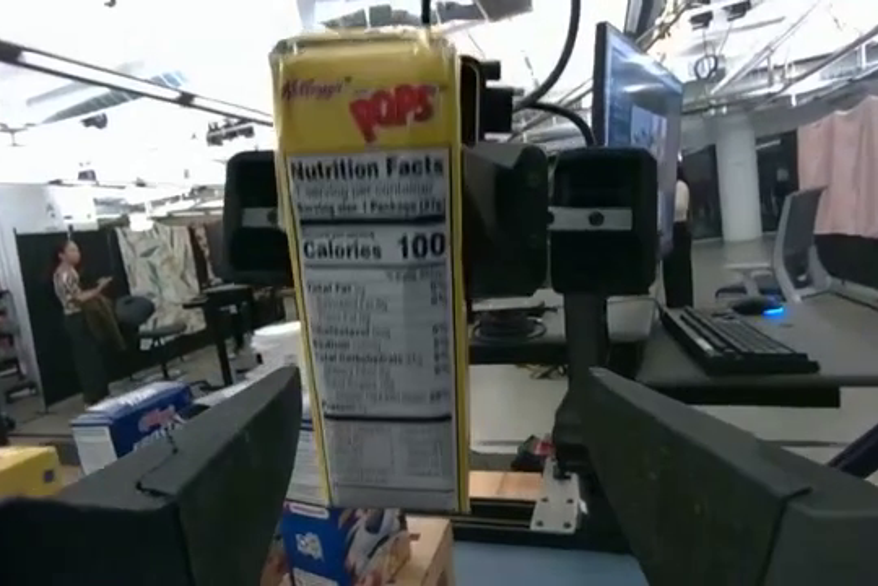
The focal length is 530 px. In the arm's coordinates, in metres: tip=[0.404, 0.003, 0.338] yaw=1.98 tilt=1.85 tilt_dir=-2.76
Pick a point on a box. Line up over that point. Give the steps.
Box: pixel (376, 293)
Where the gripper would land: (443, 389)
Offset right in the image ≈ -0.012 m
Offset up in the image ≈ 0.014 m
Image right, in the arm's axes = (cos(yaw), sin(yaw)) = (cos(1.98), sin(1.98)) = (-0.398, 0.917)
Image up, in the arm's axes = (-sin(yaw), cos(yaw)) = (-0.917, -0.398)
Move = offset right × image right + offset up × image up = -0.012 × (-0.398, 0.917) + 0.014 × (-0.917, -0.398) = (-0.008, -0.017) m
New position = tip + move = (0.404, 0.003) + (-0.008, -0.017) = (0.396, -0.014) m
Length of the move = √((-0.008)² + (-0.017)²) = 0.019 m
Lined up to begin with (within 0.02 m)? 0.019 < 0.02, so yes
